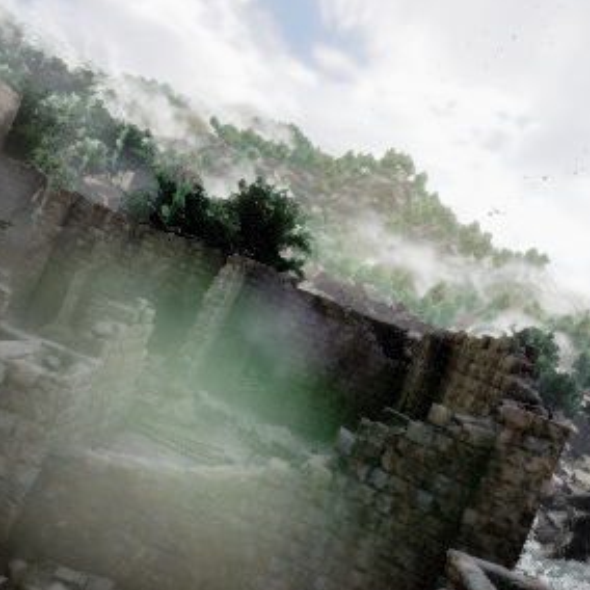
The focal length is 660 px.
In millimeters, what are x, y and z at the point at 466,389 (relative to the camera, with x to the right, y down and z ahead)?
(4807, 2654, 18295)

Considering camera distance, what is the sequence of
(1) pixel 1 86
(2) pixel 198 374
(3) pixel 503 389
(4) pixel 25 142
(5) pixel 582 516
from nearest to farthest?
(3) pixel 503 389, (2) pixel 198 374, (1) pixel 1 86, (4) pixel 25 142, (5) pixel 582 516

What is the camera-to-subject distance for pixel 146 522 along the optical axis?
1398cm

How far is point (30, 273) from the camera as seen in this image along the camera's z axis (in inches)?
1345

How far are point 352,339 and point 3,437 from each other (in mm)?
21533

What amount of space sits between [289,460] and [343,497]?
439 inches

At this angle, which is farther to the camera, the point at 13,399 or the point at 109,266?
the point at 109,266

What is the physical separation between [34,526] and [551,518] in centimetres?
4668

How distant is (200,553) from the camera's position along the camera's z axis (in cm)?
1385

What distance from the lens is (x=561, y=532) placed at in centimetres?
5050

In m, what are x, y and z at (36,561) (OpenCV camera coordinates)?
(-5.22, 5.45, 13.80)

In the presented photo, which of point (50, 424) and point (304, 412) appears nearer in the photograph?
point (50, 424)

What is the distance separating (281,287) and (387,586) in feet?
69.8

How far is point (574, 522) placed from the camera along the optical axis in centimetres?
5091

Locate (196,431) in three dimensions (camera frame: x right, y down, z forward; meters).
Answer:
(-3.61, 5.10, 24.97)

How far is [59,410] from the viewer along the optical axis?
1372 centimetres

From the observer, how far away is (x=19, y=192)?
41.6 metres

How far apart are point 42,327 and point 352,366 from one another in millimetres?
14834

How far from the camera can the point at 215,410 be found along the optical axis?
26176 millimetres

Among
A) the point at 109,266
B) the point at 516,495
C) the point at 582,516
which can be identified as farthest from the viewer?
the point at 582,516

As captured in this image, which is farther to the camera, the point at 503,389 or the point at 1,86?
the point at 1,86

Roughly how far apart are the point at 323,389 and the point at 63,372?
20.1 metres

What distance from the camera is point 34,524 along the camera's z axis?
13964 mm
